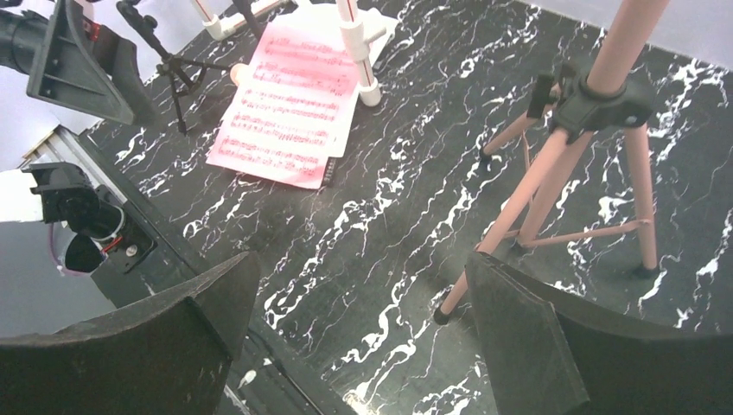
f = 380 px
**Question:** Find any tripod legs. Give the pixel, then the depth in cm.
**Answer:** [527, 190], 29 cm

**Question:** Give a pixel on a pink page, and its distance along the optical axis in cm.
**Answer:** [290, 108], 64 cm

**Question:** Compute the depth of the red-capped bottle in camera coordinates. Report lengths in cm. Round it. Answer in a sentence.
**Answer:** No red-capped bottle in view, so I can't say.

